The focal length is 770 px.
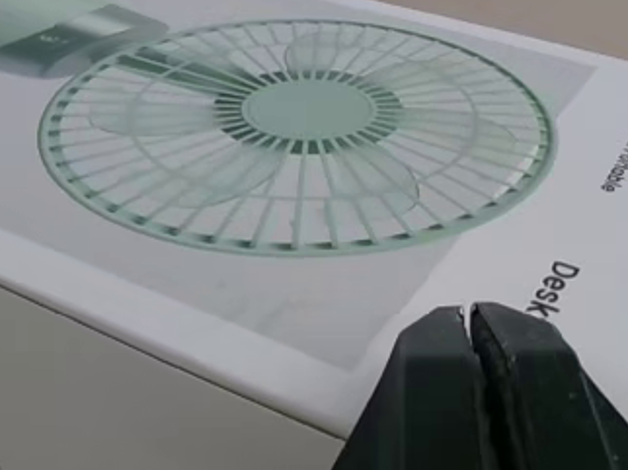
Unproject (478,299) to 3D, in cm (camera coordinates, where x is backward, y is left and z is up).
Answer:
(-12.2, -2.7, -1.1)

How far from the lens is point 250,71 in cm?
19.8

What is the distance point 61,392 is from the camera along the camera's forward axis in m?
0.14

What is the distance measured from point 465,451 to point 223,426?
61 mm

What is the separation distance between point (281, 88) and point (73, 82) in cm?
4.9

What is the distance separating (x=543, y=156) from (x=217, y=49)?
9.3 cm

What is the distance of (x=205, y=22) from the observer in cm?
22.6

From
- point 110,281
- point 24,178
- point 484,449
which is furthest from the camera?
point 24,178

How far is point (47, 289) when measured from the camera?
5.07 inches

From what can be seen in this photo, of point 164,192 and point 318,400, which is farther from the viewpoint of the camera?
point 164,192

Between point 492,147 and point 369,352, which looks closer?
point 369,352

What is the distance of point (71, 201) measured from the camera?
0.15m

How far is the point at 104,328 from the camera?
123 millimetres

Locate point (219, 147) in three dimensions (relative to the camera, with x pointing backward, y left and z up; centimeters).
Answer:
(-16.5, 1.9, 1.8)

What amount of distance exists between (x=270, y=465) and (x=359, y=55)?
124 millimetres

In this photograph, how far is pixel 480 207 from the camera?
0.476 feet

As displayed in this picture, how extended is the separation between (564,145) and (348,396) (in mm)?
91

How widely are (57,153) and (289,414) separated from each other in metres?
0.08

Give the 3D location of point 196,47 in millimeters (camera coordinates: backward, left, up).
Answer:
(-211, 30, 49)

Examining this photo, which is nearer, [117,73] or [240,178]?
[240,178]

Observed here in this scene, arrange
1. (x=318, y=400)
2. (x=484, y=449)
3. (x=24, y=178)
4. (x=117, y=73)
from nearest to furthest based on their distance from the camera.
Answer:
(x=484, y=449) → (x=318, y=400) → (x=24, y=178) → (x=117, y=73)

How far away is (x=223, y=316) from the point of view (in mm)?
120

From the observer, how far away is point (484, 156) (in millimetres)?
162
